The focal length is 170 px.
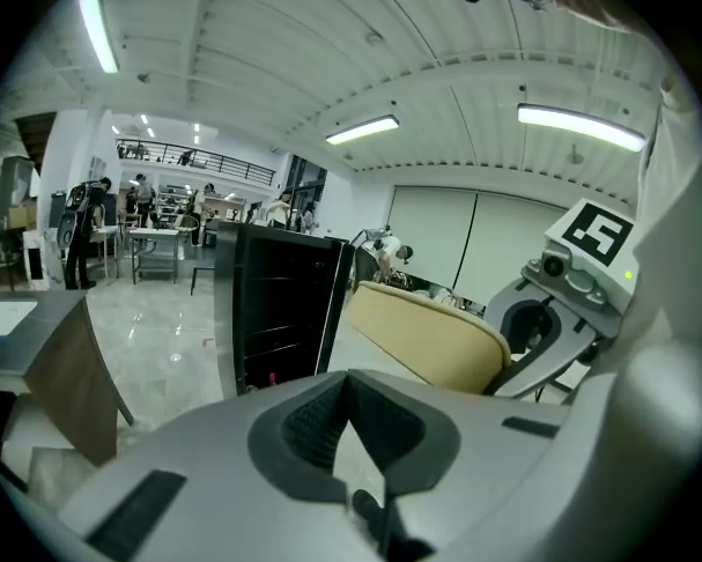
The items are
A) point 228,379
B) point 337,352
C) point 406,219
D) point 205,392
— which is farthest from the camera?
point 406,219

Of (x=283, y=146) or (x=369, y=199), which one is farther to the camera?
(x=369, y=199)

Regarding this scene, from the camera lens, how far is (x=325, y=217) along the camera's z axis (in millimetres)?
4743

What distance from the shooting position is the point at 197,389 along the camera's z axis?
0.78m

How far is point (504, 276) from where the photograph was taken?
2.42 metres

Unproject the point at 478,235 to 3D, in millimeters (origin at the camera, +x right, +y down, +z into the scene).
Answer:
(2263, -818, 2684)

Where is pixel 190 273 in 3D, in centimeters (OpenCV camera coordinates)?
(-283.5, -14.3, 242.6)

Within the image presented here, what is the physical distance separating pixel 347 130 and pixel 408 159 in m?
1.57

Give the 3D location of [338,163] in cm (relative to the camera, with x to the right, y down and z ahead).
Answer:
(-28.5, -274.9, 364.1)

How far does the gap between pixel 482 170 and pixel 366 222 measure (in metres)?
2.61

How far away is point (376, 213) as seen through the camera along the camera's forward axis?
3.81 metres

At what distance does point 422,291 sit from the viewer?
334.3 cm

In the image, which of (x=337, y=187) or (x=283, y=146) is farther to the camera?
(x=337, y=187)

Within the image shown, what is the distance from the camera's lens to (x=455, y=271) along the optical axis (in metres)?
2.96

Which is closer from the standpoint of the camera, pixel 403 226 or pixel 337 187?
pixel 403 226

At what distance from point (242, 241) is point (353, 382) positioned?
44.5 centimetres

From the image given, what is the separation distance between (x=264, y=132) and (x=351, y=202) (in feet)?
8.19

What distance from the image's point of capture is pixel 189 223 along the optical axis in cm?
286.2

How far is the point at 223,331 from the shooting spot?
52.0 cm

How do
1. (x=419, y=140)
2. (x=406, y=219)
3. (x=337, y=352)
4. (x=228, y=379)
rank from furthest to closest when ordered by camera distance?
(x=406, y=219) → (x=419, y=140) → (x=337, y=352) → (x=228, y=379)

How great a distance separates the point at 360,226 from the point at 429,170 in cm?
193.7

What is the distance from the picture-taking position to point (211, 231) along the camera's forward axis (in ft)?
10.92

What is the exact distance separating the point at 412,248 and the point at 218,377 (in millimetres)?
3581
